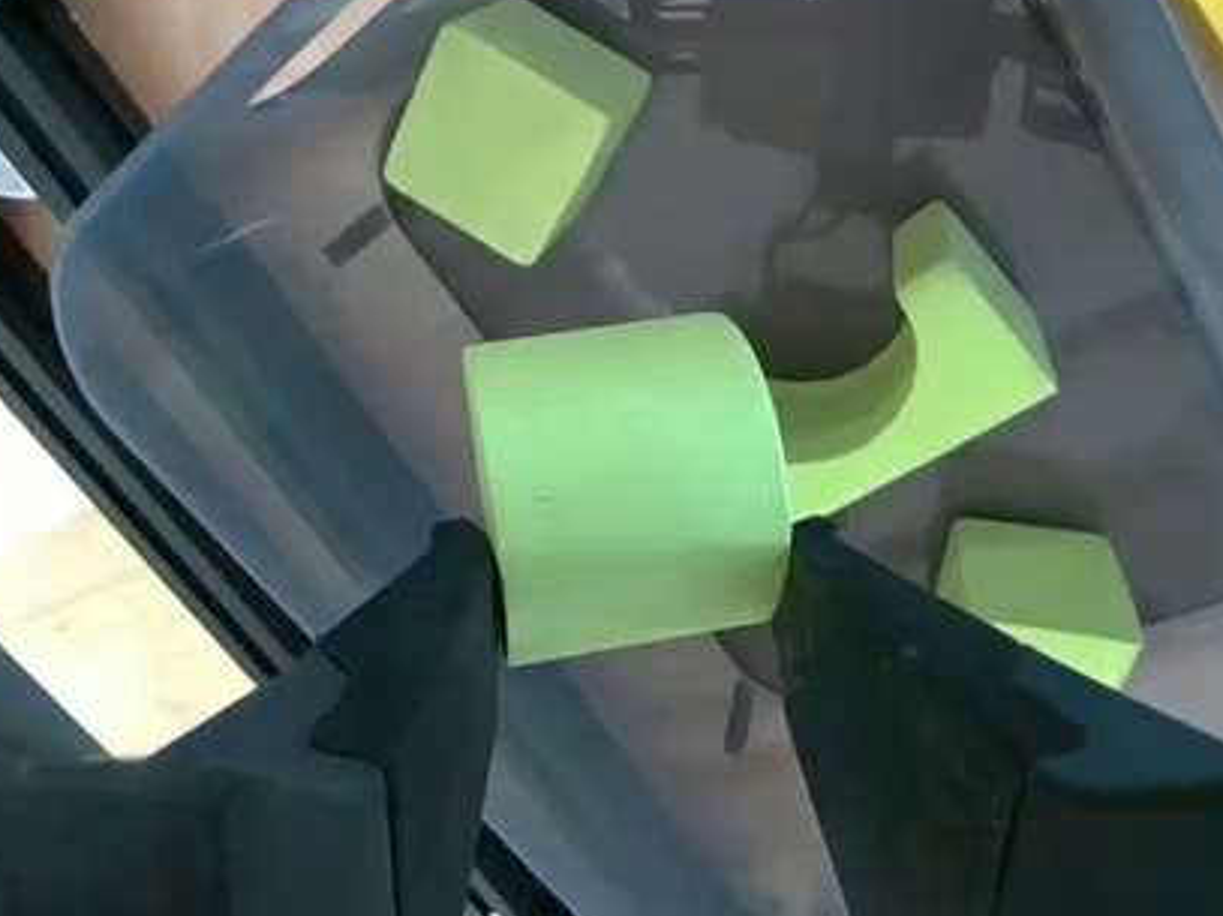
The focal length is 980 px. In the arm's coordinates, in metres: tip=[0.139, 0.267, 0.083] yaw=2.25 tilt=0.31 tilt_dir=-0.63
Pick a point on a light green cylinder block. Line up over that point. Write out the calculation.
Light green cylinder block: pixel (620, 485)
Going straight down, the gripper lands at: (630, 576)
Gap right in the image ≈ 0.000 m
Gap up in the image ≈ 0.016 m
Image right, in the arm's axes = (cos(yaw), sin(yaw)) = (cos(2.25), sin(2.25)) = (-0.628, 0.778)
Image up, in the arm's axes = (-sin(yaw), cos(yaw)) = (-0.778, -0.628)
Move = gap right × image right + gap up × image up = 0.000 × (-0.628, 0.778) + 0.016 × (-0.778, -0.628) = (-0.012, -0.010) m
New position = tip + move = (0.139, 0.267) + (-0.012, -0.010) = (0.127, 0.257) m
Distance to move = √((-0.012)² + (-0.010)²) = 0.016 m
Lined up to begin with (within 0.02 m)? 0.016 < 0.02, so yes
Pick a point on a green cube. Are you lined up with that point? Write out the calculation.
Green cube: pixel (509, 130)
Going straight down, the gripper lands at: (630, 576)
Gap right in the image ≈ -0.032 m
Gap up in the image ≈ 0.040 m
Image right, in the arm's axes = (cos(yaw), sin(yaw)) = (cos(2.25), sin(2.25)) = (-0.628, 0.778)
Image up, in the arm's axes = (-sin(yaw), cos(yaw)) = (-0.778, -0.628)
Move = gap right × image right + gap up × image up = -0.032 × (-0.628, 0.778) + 0.040 × (-0.778, -0.628) = (-0.011, -0.050) m
New position = tip + move = (0.139, 0.267) + (-0.011, -0.050) = (0.128, 0.217) m
Distance to move = √((-0.011)² + (-0.050)²) = 0.051 m
Lined up (within 0.02 m)? 0.051 ≥ 0.02, so no
